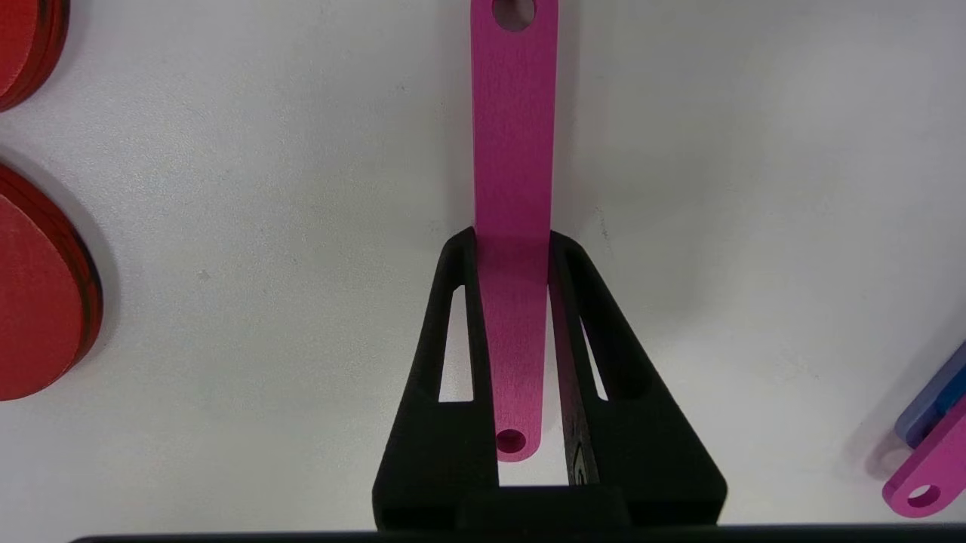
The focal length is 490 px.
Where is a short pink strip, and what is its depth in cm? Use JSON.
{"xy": [513, 151], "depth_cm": 10.2}
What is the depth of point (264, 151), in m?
0.116
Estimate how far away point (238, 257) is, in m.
0.127
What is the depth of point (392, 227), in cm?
12.4
